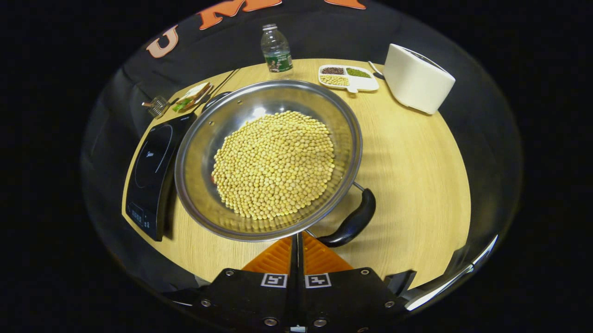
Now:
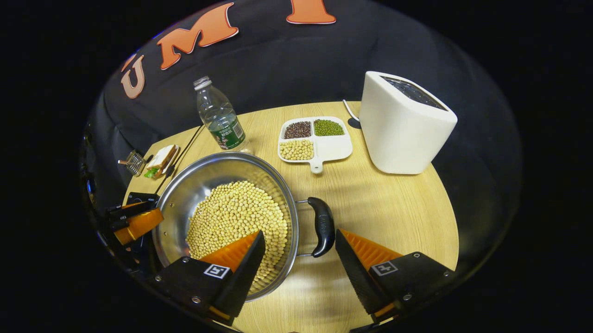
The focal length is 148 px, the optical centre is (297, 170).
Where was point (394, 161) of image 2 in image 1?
[412, 98]
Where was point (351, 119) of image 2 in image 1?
[375, 73]
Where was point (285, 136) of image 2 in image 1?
[323, 72]
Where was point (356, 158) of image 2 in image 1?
[381, 95]
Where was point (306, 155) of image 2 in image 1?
[343, 83]
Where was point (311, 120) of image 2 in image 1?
[343, 67]
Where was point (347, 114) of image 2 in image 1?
[372, 69]
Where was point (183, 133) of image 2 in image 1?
[214, 77]
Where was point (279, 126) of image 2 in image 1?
[316, 68]
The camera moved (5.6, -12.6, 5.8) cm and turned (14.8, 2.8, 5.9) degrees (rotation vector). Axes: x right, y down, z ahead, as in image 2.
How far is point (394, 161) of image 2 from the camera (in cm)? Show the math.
Match in image 1: (412, 98)
Lens distortion: too large to triangulate
Depth by eye ≈ 20.6 cm
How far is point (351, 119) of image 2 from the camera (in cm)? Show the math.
Match in image 1: (375, 73)
Lens distortion: too large to triangulate
Depth by eye ≈ 36.7 cm
